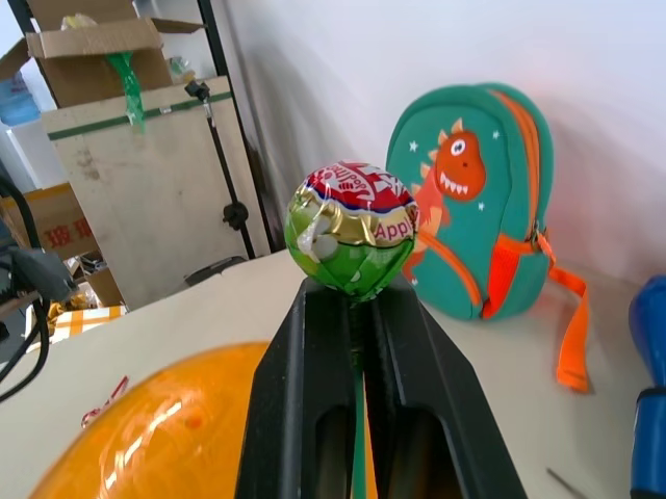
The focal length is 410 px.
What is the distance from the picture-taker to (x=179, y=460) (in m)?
0.142

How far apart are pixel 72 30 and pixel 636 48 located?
96.7 cm

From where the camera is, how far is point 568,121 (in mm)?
508

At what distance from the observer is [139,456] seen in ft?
0.487

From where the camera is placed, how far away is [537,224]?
423mm

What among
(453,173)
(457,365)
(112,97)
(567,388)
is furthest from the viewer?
(112,97)

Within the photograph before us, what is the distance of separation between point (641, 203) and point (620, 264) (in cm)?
8.4

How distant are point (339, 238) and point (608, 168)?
54.2 centimetres

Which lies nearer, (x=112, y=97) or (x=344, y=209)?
(x=344, y=209)

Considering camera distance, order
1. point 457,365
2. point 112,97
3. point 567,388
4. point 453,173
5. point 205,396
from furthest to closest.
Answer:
point 112,97
point 453,173
point 567,388
point 205,396
point 457,365

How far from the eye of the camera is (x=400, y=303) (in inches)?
2.98

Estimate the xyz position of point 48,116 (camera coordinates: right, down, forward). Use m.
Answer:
(-0.605, -0.285, 0.881)

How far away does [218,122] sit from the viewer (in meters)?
1.017

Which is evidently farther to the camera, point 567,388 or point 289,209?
point 567,388

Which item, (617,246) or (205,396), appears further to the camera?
(617,246)

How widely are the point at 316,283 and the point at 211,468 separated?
0.316 ft

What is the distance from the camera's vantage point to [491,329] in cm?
47.2

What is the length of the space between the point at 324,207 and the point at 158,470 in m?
0.123

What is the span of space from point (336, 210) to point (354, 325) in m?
0.022

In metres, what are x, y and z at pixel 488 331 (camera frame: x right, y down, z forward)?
(0.183, 0.094, 0.470)

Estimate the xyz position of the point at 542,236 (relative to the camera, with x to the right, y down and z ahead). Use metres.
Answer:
(0.218, -0.012, 0.419)

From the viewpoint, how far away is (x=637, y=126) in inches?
17.60

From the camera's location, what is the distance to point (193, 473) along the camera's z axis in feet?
0.449
